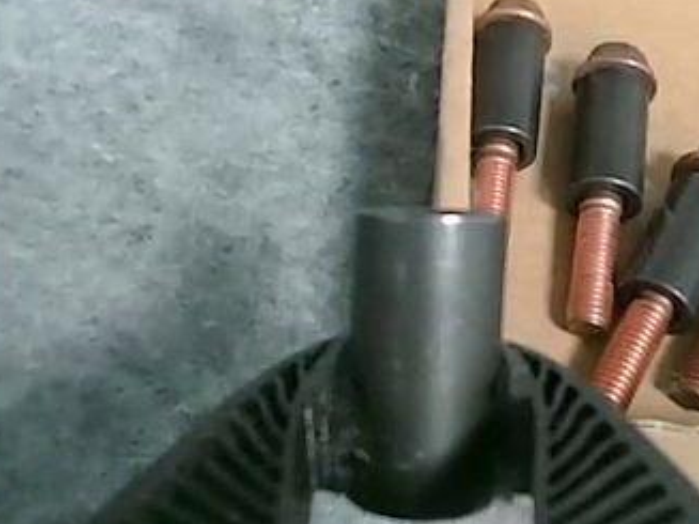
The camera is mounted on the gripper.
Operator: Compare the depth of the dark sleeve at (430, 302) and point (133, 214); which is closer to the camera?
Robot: The dark sleeve at (430, 302)
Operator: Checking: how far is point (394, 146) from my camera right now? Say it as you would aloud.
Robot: Twenty-three centimetres
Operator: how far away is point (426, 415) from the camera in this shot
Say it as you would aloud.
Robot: Twelve centimetres
